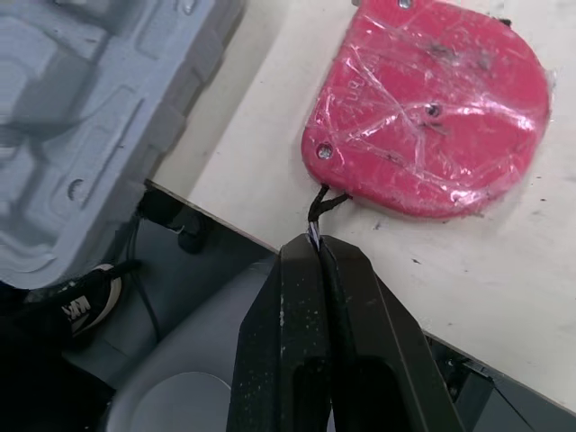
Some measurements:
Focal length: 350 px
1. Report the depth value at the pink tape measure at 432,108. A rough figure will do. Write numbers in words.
nine centimetres
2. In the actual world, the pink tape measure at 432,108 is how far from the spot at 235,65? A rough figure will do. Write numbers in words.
seven centimetres
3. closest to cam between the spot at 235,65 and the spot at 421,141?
the spot at 421,141
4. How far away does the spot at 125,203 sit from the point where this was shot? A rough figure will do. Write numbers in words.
eleven centimetres
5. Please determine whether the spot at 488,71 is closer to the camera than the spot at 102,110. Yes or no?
yes
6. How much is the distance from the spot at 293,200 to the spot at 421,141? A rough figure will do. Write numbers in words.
four centimetres
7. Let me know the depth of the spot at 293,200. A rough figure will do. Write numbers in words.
twelve centimetres
